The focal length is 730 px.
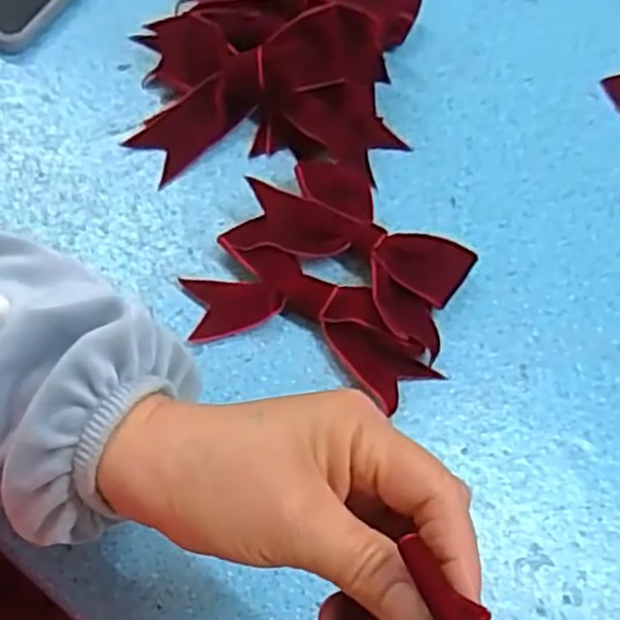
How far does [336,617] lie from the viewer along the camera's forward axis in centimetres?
23.9

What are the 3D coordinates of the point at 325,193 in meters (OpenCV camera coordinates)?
(0.006, -0.060, 0.448)

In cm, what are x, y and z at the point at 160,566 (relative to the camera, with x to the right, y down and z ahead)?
(-7.4, 12.7, 33.9)

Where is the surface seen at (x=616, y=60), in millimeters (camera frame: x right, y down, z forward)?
(193, -149, 546)

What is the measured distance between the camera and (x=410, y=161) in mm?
489

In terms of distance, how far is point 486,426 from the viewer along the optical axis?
400 mm

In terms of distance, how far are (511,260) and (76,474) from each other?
11.95 inches

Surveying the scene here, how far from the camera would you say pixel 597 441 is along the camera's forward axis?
402mm

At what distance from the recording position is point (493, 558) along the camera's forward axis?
0.360m

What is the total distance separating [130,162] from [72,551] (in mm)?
239

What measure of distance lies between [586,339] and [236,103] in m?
0.247

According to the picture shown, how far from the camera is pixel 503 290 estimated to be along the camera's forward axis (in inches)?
17.60

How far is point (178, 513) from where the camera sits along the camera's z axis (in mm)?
227

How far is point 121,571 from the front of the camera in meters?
0.336

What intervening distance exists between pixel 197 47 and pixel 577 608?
15.22 inches

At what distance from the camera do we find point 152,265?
43.0 centimetres
